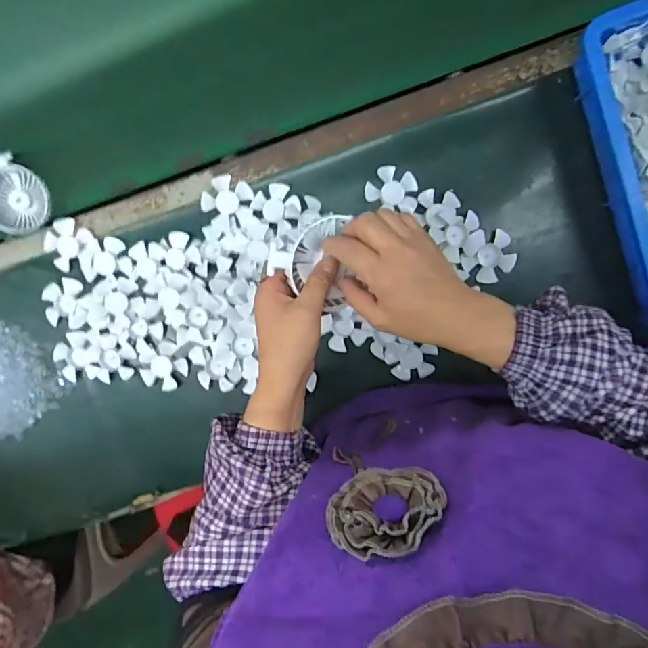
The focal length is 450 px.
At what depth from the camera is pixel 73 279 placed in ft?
2.239

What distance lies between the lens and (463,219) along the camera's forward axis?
62.3cm

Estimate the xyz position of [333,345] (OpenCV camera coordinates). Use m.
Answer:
(0.013, 0.031, 0.660)

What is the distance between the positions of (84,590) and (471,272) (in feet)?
3.663

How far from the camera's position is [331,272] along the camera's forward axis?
1.360 feet

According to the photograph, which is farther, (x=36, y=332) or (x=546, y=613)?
(x=36, y=332)

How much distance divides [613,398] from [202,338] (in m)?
0.515

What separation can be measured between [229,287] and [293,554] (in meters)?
0.434

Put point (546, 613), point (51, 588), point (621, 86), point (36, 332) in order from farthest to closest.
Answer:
1. point (51, 588)
2. point (36, 332)
3. point (621, 86)
4. point (546, 613)

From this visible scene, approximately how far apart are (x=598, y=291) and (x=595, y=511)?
17.54 inches

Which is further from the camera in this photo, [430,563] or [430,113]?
[430,113]

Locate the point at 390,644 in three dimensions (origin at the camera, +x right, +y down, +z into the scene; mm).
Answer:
(31, 151, 211)

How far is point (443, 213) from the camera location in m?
0.624

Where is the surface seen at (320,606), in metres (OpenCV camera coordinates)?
(-0.002, 0.157, 0.250)

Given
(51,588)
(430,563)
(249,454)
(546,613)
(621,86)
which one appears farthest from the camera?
(51,588)

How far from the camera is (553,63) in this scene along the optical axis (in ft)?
1.980

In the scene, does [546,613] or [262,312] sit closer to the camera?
[546,613]

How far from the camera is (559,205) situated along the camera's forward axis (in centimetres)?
62.8

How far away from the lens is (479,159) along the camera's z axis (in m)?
0.625

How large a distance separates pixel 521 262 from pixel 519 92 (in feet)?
0.754

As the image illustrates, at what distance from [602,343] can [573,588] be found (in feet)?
0.638

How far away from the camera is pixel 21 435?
723 mm

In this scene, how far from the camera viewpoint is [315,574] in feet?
0.881
